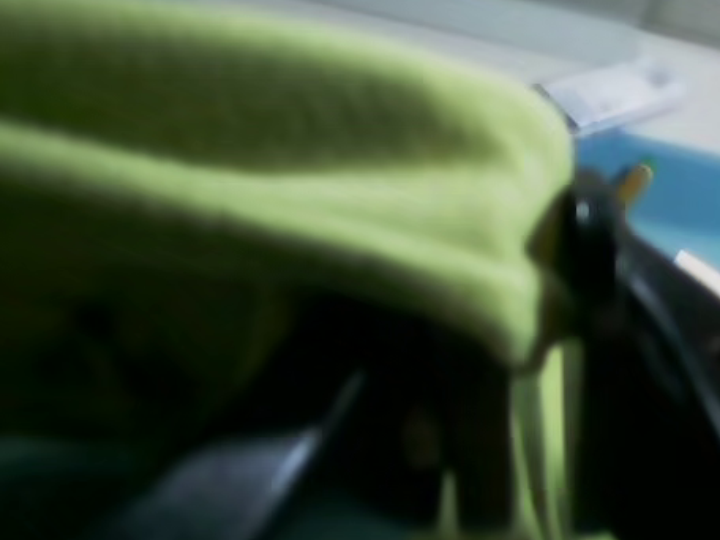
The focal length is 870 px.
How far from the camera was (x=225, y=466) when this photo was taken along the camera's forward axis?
0.234ft

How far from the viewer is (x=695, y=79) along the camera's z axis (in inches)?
22.47

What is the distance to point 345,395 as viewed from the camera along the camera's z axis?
7.8cm

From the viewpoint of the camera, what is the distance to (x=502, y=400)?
92mm

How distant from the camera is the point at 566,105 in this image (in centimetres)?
53.1

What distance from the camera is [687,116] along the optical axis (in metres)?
0.547

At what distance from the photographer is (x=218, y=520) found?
66 mm

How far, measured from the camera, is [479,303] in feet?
0.289

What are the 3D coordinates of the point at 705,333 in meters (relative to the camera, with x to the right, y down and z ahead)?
(0.033, 0.006, 0.079)

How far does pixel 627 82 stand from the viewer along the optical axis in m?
0.558

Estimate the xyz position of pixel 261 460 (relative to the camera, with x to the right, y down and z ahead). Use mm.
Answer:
(-7, 15, 71)
